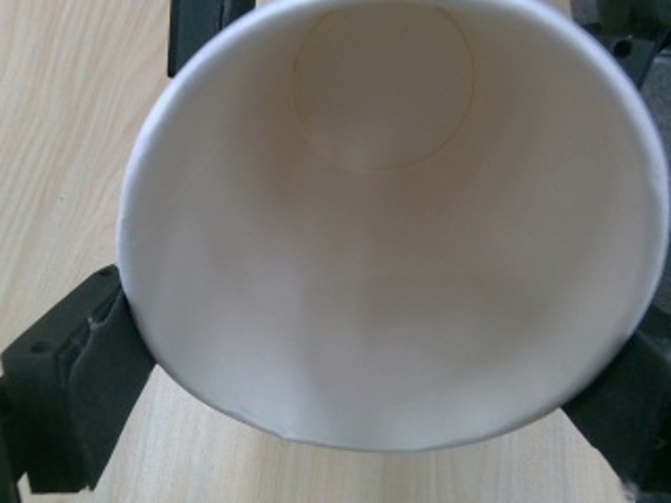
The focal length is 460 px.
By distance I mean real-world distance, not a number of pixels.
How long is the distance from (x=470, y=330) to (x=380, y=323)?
18 mm

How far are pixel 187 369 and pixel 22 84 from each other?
0.25m

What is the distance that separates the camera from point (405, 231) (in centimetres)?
10.5

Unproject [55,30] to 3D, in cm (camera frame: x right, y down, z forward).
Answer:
(-17.1, -13.6, 26.2)

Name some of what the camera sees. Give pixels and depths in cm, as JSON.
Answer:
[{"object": "open cup", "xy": [395, 260], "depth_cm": 10.3}]

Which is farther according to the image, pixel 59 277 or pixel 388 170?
pixel 59 277

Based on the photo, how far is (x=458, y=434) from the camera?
0.08m

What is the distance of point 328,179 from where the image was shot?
0.11 m

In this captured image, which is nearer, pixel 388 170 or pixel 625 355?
pixel 625 355

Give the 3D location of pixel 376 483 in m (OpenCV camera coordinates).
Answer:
(0.017, 0.100, 0.199)

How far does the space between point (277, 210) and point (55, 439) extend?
0.197ft

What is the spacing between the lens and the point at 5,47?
0.829 ft

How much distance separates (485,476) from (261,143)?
0.18 metres

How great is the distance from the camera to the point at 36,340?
0.06 metres

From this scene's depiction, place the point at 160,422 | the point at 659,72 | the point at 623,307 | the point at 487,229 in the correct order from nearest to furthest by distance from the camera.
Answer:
the point at 623,307
the point at 487,229
the point at 160,422
the point at 659,72

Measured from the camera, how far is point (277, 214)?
10.1cm

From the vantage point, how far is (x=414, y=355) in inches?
3.63

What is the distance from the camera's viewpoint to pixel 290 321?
96mm
